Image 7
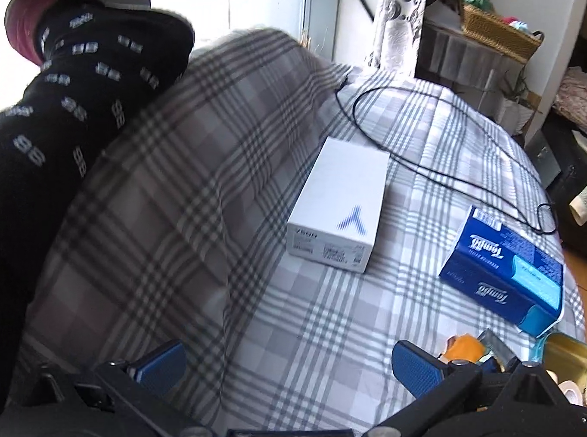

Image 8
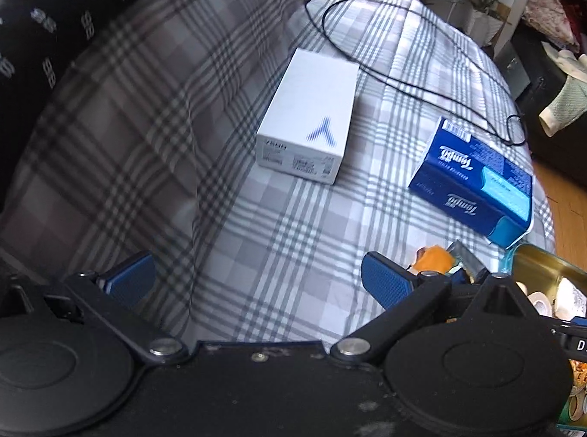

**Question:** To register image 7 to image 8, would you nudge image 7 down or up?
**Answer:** up

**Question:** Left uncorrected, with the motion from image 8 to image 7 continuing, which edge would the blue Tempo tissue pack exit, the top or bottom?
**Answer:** bottom

